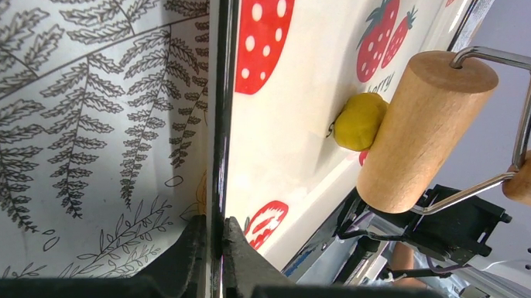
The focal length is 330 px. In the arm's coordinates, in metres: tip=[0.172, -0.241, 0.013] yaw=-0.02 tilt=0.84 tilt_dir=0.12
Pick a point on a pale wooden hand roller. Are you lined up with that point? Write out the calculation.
Pale wooden hand roller: pixel (444, 90)
Going straight down, the gripper lands at: (206, 218)
Error right in the picture ~ 0.107 m
Error up in the picture ~ 0.041 m
Picture right, in the arm's axes = (cos(yaw), sin(yaw)) = (cos(-0.02), sin(-0.02)) = (1.000, -0.020)
Picture up, in the arm's axes = (-sin(yaw), cos(yaw)) = (0.020, 1.000)
Move = error right * picture right + error up * picture up = 0.107 * (1.000, -0.020) + 0.041 * (0.020, 1.000) = (0.108, 0.039) m
Goal = tip + move = (0.172, -0.241) + (0.108, 0.039) = (0.280, -0.202) m
Distance to move = sqrt(0.108**2 + 0.039**2) = 0.115 m
Lined up (within 0.02 m)? 0.115 >= 0.02, so no
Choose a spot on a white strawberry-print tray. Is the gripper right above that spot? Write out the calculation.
White strawberry-print tray: pixel (328, 43)
Going straight down, the gripper lands at: (206, 218)
Error right in the picture ~ 0.079 m
Error up in the picture ~ 0.058 m
Picture right, in the arm's axes = (cos(yaw), sin(yaw)) = (cos(-0.02), sin(-0.02)) = (1.000, -0.020)
Picture up, in the arm's axes = (-sin(yaw), cos(yaw)) = (0.020, 1.000)
Move = error right * picture right + error up * picture up = 0.079 * (1.000, -0.020) + 0.058 * (0.020, 1.000) = (0.080, 0.056) m
Goal = tip + move = (0.172, -0.241) + (0.080, 0.056) = (0.252, -0.185) m
Distance to move = sqrt(0.080**2 + 0.056**2) = 0.098 m
Lined up (within 0.02 m)? 0.098 >= 0.02, so no
